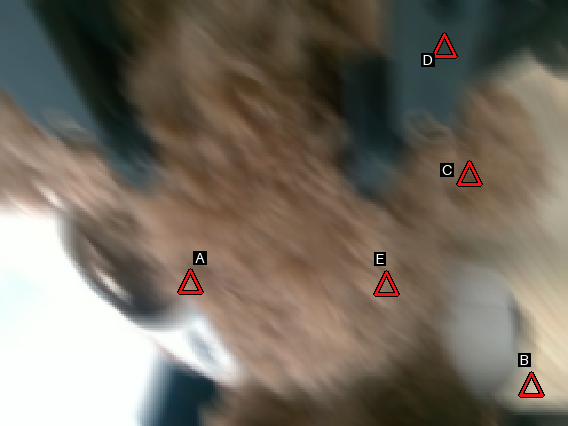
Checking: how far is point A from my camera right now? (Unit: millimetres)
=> approximately 94 millimetres
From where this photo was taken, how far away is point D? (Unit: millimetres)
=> approximately 48 millimetres
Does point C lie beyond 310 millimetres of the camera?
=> nope
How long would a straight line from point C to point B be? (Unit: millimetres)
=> approximately 378 millimetres
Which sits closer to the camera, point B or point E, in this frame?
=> point E
